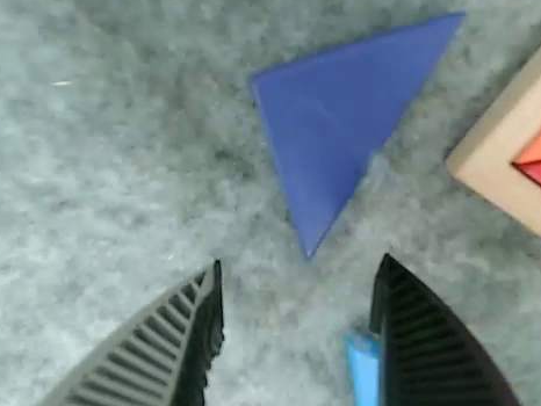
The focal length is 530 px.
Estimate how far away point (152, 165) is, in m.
0.13
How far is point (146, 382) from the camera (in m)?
0.09
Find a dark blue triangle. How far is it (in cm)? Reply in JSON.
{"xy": [344, 108], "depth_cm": 12.2}
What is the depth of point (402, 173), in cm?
13.2
